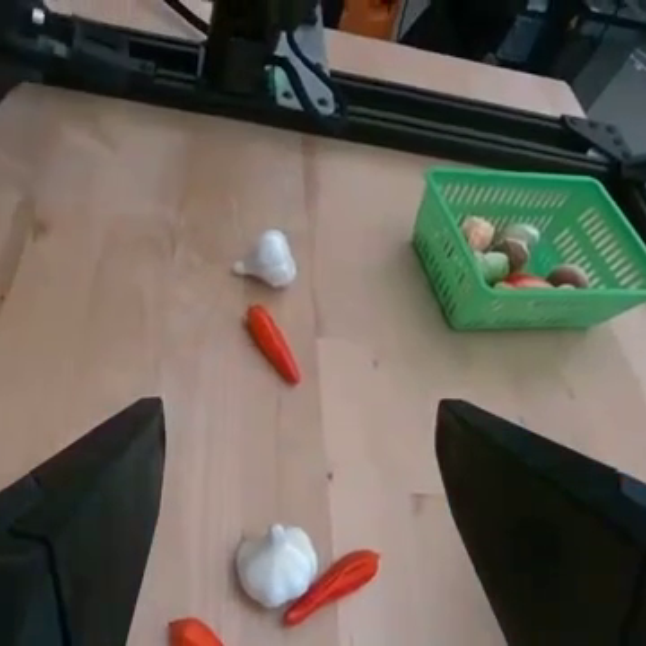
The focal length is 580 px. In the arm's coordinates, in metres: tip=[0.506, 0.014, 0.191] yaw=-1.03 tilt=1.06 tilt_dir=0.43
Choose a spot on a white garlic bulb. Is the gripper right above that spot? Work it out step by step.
White garlic bulb: at (270, 262)
Spot straight below the gripper: (189, 639)
Gap right in the picture ≈ 0.035 m
Gap up in the picture ≈ 0.209 m
Picture right, in the arm's axes = (cos(yaw), sin(yaw)) = (cos(-1.03), sin(-1.03)) = (0.515, -0.857)
Picture up, in the arm's axes = (-sin(yaw), cos(yaw)) = (0.857, 0.515)
Move = gap right × picture right + gap up × picture up = 0.035 × (0.515, -0.857) + 0.209 × (0.857, 0.515) = (0.197, 0.078) m
Target = tip + move = (0.506, 0.014) + (0.197, 0.078) = (0.703, 0.092) m
Length of the move = √(0.197² + 0.078²) = 0.212 m
Lined up (within 0.02 m)? 0.212 ≥ 0.02, so no
